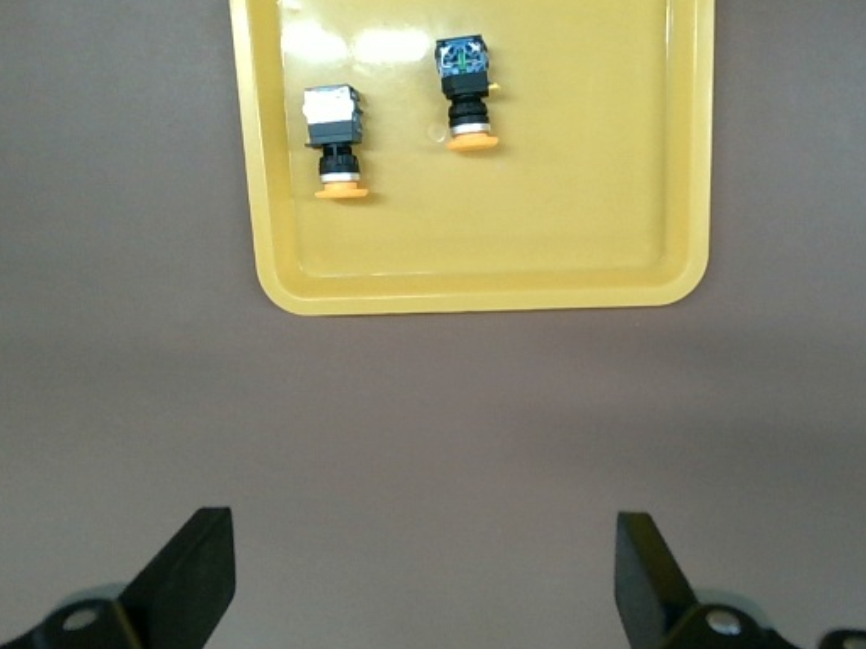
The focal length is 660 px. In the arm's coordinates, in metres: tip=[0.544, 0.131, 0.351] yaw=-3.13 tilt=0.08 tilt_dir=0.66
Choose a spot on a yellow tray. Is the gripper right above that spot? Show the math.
Yellow tray: pixel (259, 134)
Going straight down, the gripper lands at: (483, 294)
Offset right in the picture ≈ -0.161 m
Offset up in the picture ≈ 0.121 m
Picture right, in the arm's axes = (cos(yaw), sin(yaw)) = (cos(-3.13), sin(-3.13)) = (-1.000, -0.012)
Picture up, in the arm's axes = (-sin(yaw), cos(yaw)) = (0.012, -1.000)
Move = offset right × picture right + offset up × picture up = -0.161 × (-1.000, -0.012) + 0.121 × (0.012, -1.000) = (0.162, -0.119) m
New position = tip + move = (0.544, 0.131) + (0.162, -0.119) = (0.706, 0.012) m
Length of the move = √(0.162² + (-0.119)²) = 0.201 m
Lined up (within 0.02 m)? 0.201 ≥ 0.02, so no
